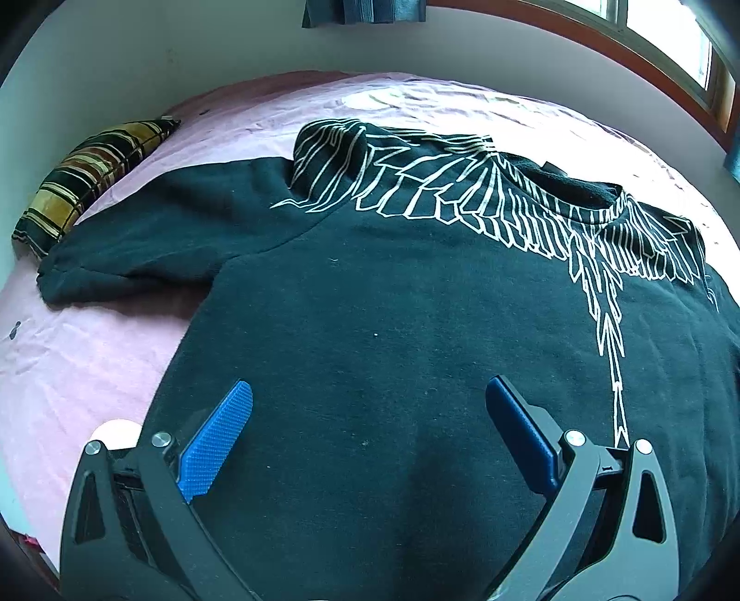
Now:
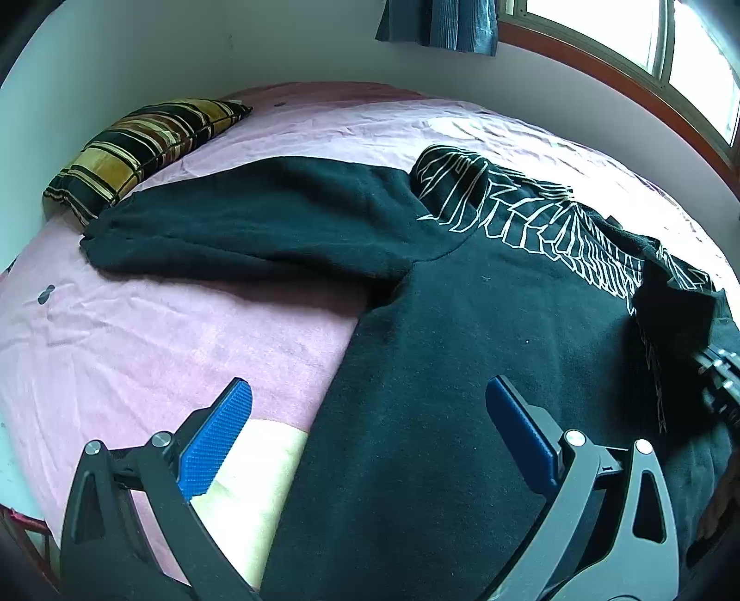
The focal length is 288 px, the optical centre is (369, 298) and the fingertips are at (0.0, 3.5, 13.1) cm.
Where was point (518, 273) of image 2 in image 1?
[389, 247]
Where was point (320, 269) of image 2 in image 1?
[165, 280]
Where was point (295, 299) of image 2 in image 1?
[156, 310]
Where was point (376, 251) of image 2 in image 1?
[204, 252]
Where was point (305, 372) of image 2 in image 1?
[153, 376]
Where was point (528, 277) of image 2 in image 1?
[405, 250]
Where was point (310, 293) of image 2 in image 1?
[171, 303]
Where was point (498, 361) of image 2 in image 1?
[326, 364]
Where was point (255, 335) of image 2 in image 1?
[127, 346]
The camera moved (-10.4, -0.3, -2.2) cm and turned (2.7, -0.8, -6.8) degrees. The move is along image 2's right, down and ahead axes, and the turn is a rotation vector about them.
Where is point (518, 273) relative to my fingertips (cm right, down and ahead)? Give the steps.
Match in image 1: (389, 247)
Lens distortion: too large to triangulate
Depth: about 21.3 cm
Right of the camera: about 12.3 cm
Down from the camera: about -2.0 cm
Offset = (right, down, depth) - fingertips = (12.3, -2.0, 21.3) - (0.0, 3.5, 13.1) = (12.3, -5.5, 8.2) cm
If I closed now, would that point be between the fingertips? no
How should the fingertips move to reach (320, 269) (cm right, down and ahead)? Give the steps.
Match in image 1: (165, 280)
Lens distortion: too large to triangulate
Depth: about 18.5 cm
Right of the camera = (x - centre x) * depth / focal length = (320 - 369) * 18.5 / 288 = -3.1 cm
Down from the camera = (y - centre y) * depth / focal length = (269 - 298) * 18.5 / 288 = -1.9 cm
Offset = (right, down, depth) - fingertips = (-3.1, -1.9, 18.5) - (0.0, 3.5, 13.1) = (-3.1, -5.4, 5.4) cm
If I closed now, would that point be between the fingertips? no
